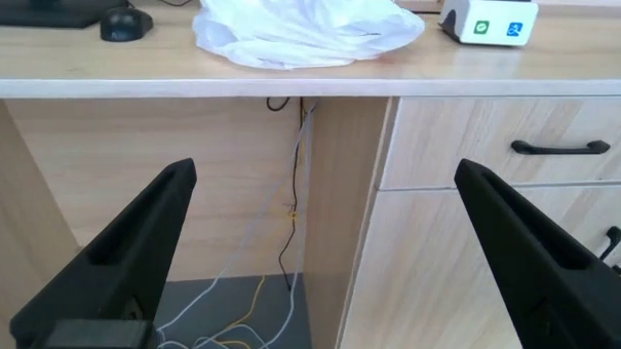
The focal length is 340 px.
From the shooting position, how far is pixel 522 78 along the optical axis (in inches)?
15.14

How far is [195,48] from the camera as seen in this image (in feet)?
1.369

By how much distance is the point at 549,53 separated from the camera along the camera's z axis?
449mm

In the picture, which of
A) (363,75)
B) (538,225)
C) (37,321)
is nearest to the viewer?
(37,321)

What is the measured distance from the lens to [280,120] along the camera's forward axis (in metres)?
0.846

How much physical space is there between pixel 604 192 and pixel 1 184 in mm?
1217

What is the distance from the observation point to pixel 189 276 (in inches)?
45.86

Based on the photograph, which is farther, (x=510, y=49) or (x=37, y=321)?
(x=510, y=49)

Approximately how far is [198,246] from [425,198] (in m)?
0.834

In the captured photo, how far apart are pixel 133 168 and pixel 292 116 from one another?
1.503 ft

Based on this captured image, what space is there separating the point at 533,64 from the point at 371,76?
223 millimetres

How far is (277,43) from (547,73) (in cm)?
32.4

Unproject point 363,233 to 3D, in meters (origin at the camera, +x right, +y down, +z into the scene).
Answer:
(0.080, 0.090, 0.502)

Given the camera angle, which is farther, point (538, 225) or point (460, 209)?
point (460, 209)

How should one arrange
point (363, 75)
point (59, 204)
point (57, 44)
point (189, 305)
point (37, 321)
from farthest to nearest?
point (189, 305) > point (59, 204) > point (57, 44) > point (363, 75) > point (37, 321)

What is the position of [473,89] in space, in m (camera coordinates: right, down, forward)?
(0.186, -0.097, 0.381)

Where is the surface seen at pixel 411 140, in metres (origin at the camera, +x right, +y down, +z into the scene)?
(0.126, -0.043, 0.417)

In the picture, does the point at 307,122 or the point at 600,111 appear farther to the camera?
the point at 307,122

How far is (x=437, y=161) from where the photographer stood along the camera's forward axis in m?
0.446

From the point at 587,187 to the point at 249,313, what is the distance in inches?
37.75

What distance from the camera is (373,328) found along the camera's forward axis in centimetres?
65.1

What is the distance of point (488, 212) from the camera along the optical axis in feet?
0.361

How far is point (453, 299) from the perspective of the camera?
25.10 inches
